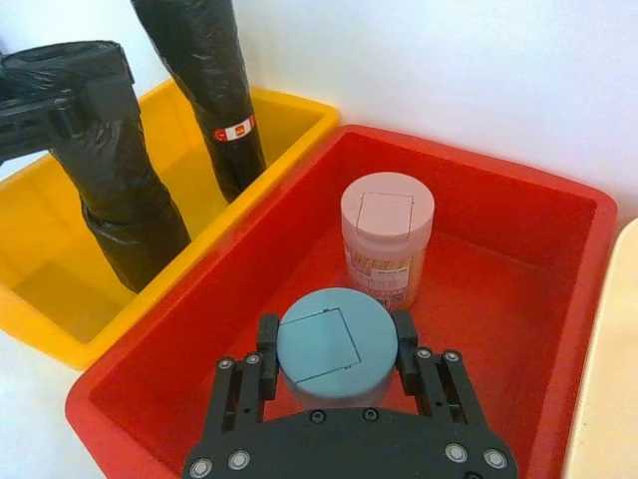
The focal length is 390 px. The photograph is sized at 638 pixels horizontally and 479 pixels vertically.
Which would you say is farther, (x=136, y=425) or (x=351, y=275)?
(x=351, y=275)

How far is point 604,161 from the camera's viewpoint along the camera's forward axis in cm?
22.1

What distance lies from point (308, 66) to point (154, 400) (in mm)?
251

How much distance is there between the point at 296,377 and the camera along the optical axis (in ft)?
0.470

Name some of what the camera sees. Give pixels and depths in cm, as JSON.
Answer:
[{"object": "pink-lidded jar", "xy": [387, 235], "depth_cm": 19.5}, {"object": "yellow bin", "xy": [289, 116], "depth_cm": 32.6}, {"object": "tall black roll", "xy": [203, 71], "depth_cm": 24.3}, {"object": "red bin", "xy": [518, 260], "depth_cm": 26.8}]

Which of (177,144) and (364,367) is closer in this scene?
(364,367)

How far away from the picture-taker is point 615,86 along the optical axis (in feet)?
0.642

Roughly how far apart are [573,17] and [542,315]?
16.2cm

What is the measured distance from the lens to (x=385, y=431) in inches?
3.80

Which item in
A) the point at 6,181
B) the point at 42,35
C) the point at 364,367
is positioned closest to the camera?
the point at 364,367

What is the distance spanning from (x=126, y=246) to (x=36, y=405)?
0.115 m

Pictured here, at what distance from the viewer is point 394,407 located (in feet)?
0.698

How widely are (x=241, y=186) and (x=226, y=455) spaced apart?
0.246 m

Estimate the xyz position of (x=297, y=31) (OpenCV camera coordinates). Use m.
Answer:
(-0.017, -0.153, 0.286)

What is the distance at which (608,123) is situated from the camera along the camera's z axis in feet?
0.682

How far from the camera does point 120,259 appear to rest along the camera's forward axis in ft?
0.775

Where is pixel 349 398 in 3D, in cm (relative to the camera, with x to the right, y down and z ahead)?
(1.0, 5.6, 13.8)

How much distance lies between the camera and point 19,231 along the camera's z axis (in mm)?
283
